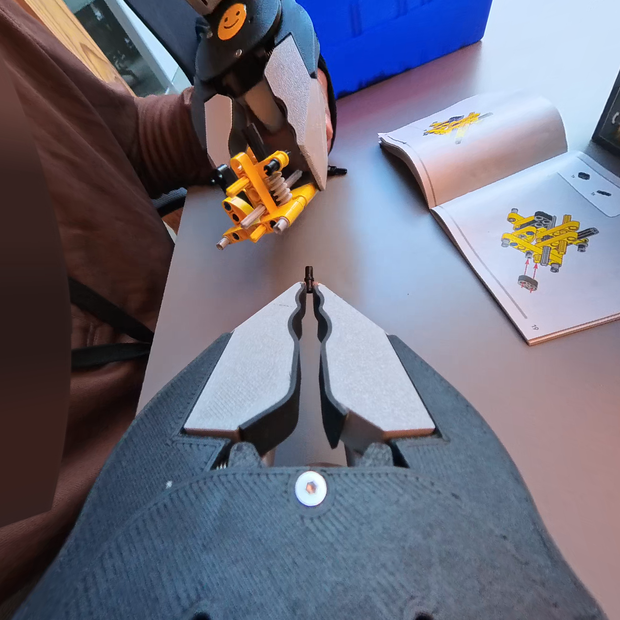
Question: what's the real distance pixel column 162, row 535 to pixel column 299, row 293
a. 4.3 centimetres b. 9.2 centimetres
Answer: b.

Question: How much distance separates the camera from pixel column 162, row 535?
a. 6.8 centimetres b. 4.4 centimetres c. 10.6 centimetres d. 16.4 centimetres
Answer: b.

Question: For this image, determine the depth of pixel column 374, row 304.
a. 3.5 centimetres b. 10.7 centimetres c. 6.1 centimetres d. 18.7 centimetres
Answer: d.

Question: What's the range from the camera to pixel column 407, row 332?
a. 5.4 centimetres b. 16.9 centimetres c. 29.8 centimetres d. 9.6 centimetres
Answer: b.

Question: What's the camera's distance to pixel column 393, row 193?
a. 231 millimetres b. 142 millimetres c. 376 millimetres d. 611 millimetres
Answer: a.

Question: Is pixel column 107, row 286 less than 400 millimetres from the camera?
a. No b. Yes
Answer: b.

